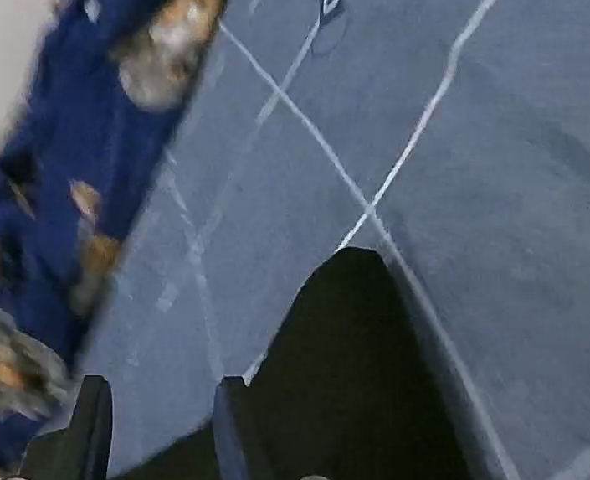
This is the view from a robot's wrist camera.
<question>What's the distance from my viewpoint to the spot at (251, 179)? Use centimetres.</question>
<answer>~29 cm</answer>
<question>Is the spot at (408, 67) nearer the camera than the spot at (72, 349), or is it the reverse?</question>
<answer>The spot at (408, 67)</answer>
<question>Please compare the spot at (448, 281) and the spot at (360, 268) and say which is nearer to the camera.</question>
<answer>The spot at (448, 281)</answer>
<question>Estimate depth: the spot at (97, 209). Use centimetres.</question>
<answer>~47 cm</answer>
<question>does the spot at (575, 224) exceed 5 cm in distance from the camera
Return a boolean.</question>
<answer>True</answer>
